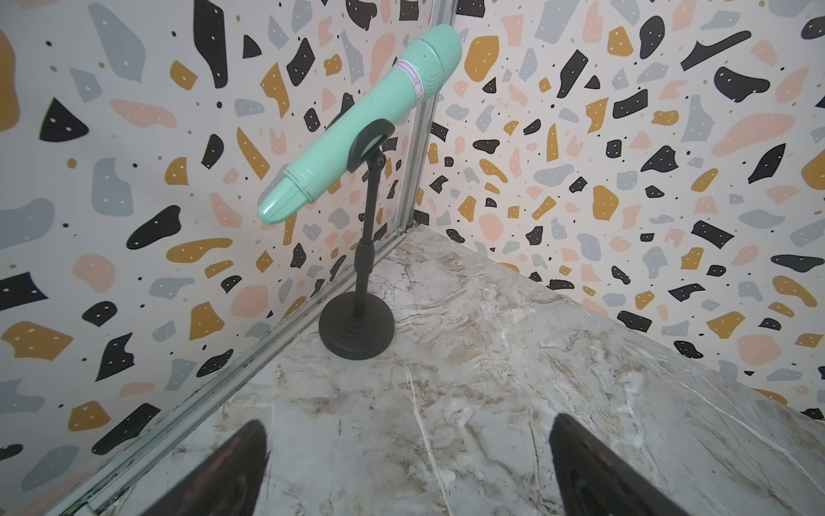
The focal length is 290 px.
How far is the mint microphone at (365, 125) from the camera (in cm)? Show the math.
Actual span: about 22.6 cm
Edge pixels: (268, 224), (457, 34)
Span in pixels = sqrt((457 - 268)^2 + (224 - 34)^2) = 268 px
Distance from the camera = focal length * actual span / span in pixels = 290 * 22.6 / 268 = 24.5 cm
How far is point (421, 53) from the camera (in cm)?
24.5
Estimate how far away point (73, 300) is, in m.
0.24
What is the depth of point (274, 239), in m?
0.40
